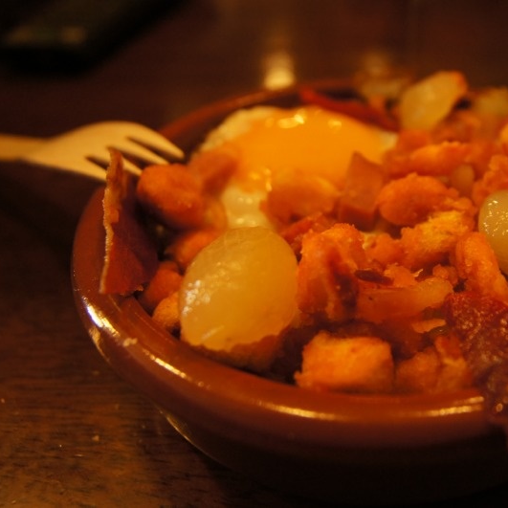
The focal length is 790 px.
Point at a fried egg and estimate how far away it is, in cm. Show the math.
Position in the image: (288, 150)
Edges: (200, 148), (393, 133)
Apparent size = √((393 - 200)² + (148 - 133)²) = 194 px
Physical size ≈ 5.9 cm
Depth = focal length × physical size / apparent size = 790 × 5.9 / 194 = 24.0 cm
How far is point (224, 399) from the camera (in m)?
0.148
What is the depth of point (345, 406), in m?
0.145
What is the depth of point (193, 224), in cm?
20.1
